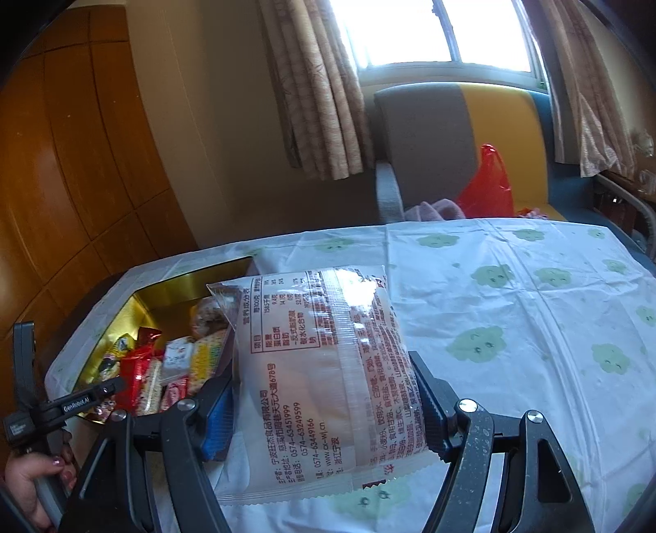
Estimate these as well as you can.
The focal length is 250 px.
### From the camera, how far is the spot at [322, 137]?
917 millimetres

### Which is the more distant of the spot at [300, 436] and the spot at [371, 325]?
The spot at [371, 325]

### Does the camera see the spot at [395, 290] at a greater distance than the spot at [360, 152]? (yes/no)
No

